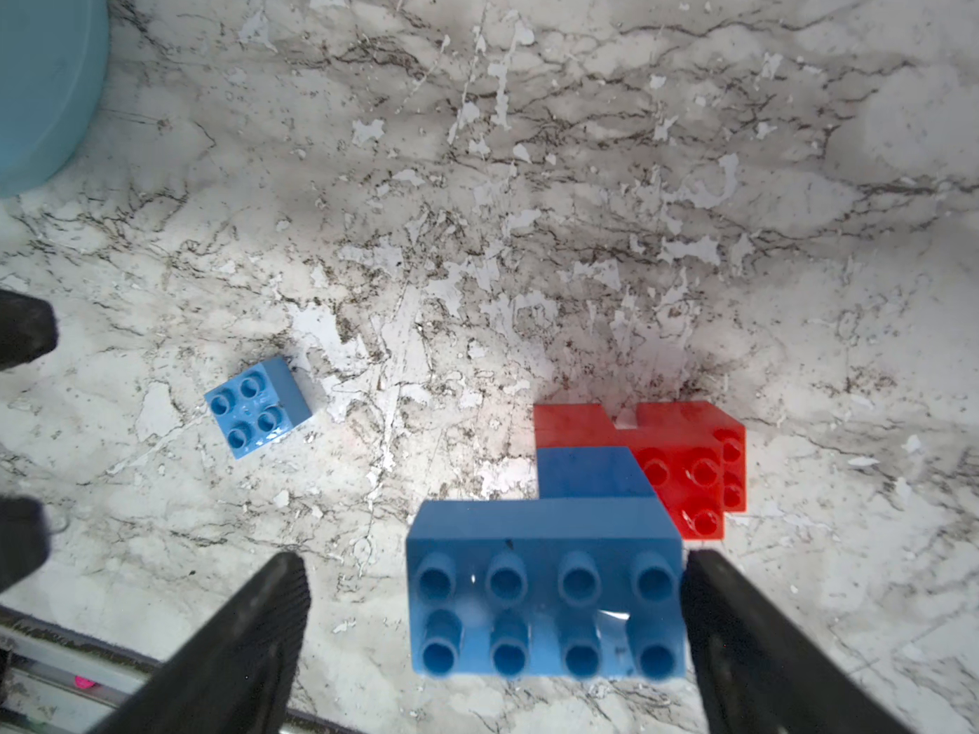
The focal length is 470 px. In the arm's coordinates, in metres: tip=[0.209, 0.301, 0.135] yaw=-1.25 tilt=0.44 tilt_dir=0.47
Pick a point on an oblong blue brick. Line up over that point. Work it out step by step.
Oblong blue brick: pixel (546, 596)
Spot straight below the gripper: (487, 564)
Error right in the picture: about 0.013 m
Error up in the picture: about -0.006 m
Picture right, in the arm's axes = (cos(yaw), sin(yaw)) = (cos(-1.25), sin(-1.25)) = (0.315, -0.949)
Picture up, in the arm's axes = (-sin(yaw), cos(yaw)) = (0.949, 0.315)
Move = error right * picture right + error up * picture up = 0.013 * (0.315, -0.949) + (-0.006) * (0.949, 0.315) = (-0.002, -0.014) m
Goal = tip + move = (0.209, 0.301) + (-0.002, -0.014) = (0.207, 0.287) m
Length of the move = sqrt((-0.002)^2 + (-0.014)^2) = 0.014 m
Lined up before moving (within 0.02 m)? 0.014 < 0.02, so yes
